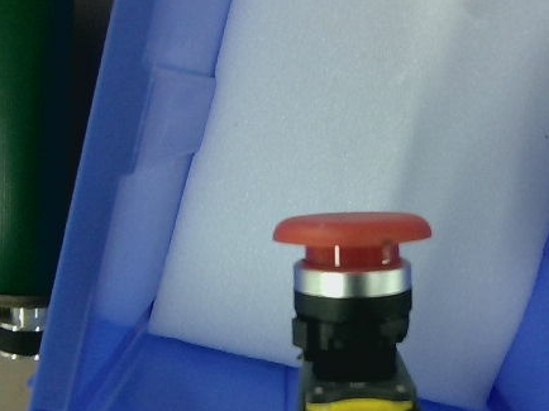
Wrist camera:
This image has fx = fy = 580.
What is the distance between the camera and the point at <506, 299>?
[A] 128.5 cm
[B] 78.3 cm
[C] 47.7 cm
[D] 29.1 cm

D

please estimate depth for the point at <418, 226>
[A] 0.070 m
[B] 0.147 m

B

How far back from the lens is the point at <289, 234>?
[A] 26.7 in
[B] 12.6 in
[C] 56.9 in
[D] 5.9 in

D

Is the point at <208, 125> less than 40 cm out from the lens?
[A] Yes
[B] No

A

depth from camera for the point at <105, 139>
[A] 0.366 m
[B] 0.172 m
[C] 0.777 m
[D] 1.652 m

B

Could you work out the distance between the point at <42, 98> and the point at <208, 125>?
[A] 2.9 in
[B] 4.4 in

A

